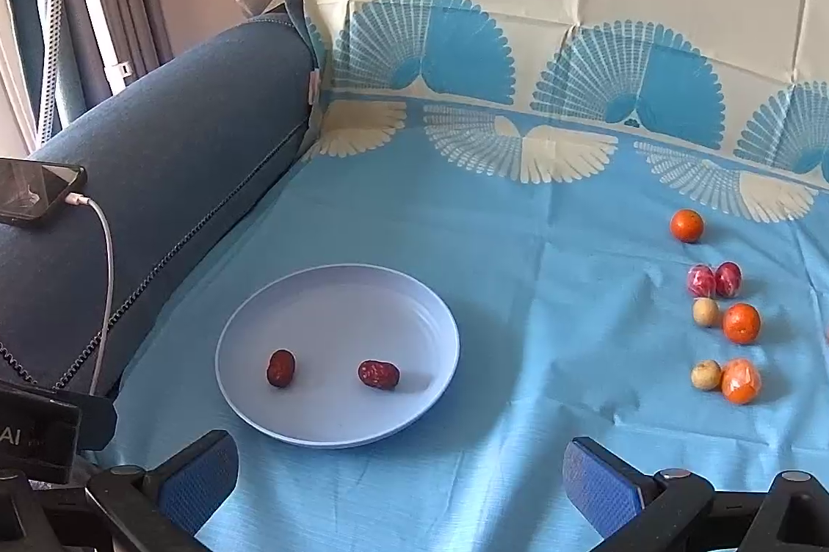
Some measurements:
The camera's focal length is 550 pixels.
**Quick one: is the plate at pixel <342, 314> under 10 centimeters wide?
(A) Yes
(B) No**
(B) No

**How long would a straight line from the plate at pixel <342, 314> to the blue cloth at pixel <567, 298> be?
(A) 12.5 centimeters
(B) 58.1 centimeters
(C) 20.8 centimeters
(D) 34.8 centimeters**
(C) 20.8 centimeters

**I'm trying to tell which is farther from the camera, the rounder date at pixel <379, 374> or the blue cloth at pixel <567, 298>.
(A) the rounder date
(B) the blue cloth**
(B) the blue cloth

